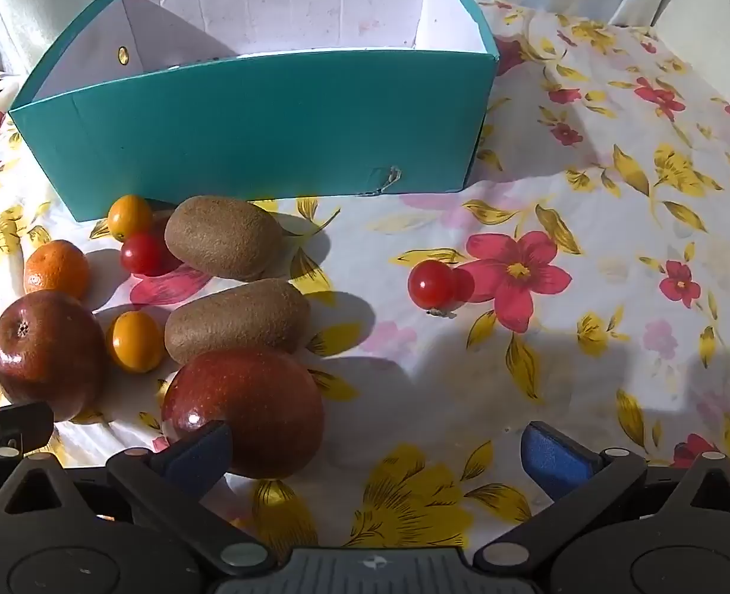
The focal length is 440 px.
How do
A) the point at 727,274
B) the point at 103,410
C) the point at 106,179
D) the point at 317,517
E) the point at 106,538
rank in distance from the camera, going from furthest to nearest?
the point at 727,274 → the point at 106,179 → the point at 103,410 → the point at 317,517 → the point at 106,538

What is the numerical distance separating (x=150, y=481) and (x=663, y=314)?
30.1 centimetres

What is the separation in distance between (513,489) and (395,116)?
0.662 feet

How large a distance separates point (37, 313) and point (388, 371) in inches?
7.27

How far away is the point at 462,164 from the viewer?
0.861 feet

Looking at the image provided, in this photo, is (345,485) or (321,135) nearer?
(345,485)

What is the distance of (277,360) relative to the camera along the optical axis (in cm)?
17.3

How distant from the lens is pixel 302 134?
233mm

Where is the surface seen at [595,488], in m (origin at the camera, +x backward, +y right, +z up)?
(-0.069, 0.043, -0.035)

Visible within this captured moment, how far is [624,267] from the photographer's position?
26.7 cm

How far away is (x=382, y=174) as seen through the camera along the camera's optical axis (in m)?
0.266

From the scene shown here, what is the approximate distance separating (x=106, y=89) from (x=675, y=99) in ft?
1.838

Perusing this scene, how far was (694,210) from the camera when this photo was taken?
303mm

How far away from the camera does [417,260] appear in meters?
0.261

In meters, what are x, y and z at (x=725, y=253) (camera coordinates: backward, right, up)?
(-0.282, 0.303, 0.041)

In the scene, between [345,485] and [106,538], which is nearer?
[106,538]

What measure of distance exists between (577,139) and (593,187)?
57mm

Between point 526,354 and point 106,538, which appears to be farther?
point 526,354

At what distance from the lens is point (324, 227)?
271mm

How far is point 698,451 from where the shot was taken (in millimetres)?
203

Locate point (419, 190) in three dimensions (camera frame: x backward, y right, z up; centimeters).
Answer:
(-28.2, 3.5, 6.9)

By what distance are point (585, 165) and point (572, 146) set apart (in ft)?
0.075

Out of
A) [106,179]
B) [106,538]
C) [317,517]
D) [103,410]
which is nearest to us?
[106,538]
